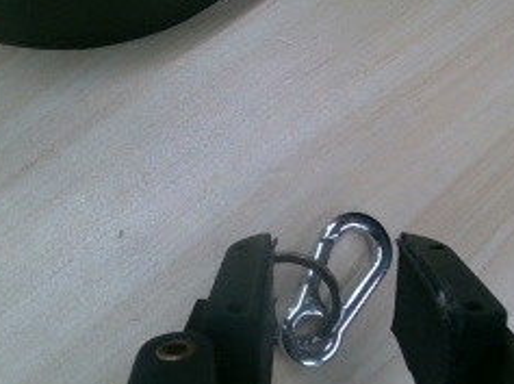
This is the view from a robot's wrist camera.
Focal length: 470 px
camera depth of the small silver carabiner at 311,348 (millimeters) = 138
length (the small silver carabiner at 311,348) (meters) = 0.048
